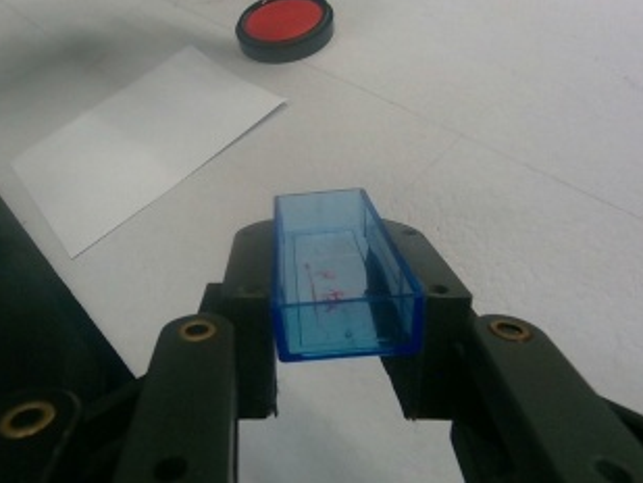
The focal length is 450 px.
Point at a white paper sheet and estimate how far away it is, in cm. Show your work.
Pixel: (115, 159)
Opposite edges: (42, 209), (231, 76)
Span in the image = sqrt((231 - 42)^2 + (209 - 76)^2) = 231 px
Actual span ≈ 14.6 cm
Distance from the camera = focal length * actual span / span in the image = 450 * 14.6 / 231 = 28.4 cm
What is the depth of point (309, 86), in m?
0.29
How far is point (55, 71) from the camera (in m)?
0.35
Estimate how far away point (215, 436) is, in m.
0.05
